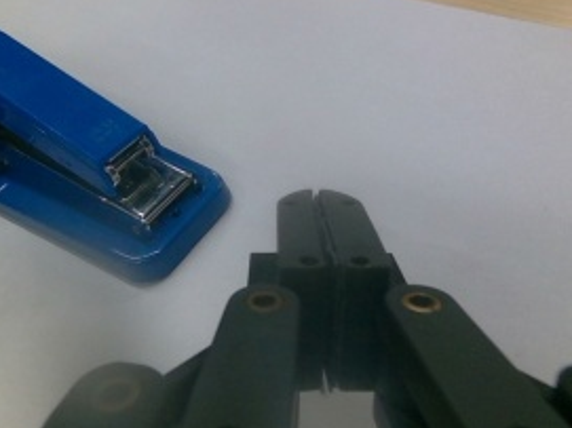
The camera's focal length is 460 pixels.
[INFO] distance camera to pixel [399, 121]: 19.6 cm.
[INFO] pixel [250, 224] depth estimate: 16.5 cm.
[INFO] distance pixel [121, 285] to pixel [503, 283]: 12.2 cm.
[INFO] pixel [370, 142] depth from viewpoint: 18.9 cm.
[INFO] pixel [235, 249] depth value: 15.8 cm.
[INFO] range delta pixel [304, 39] minus pixel [121, 285]: 9.6 cm.
[INFO] pixel [503, 283] range from camera: 14.2 cm.
[INFO] distance between pixel [235, 249] and pixel [370, 142]: 7.3 cm.
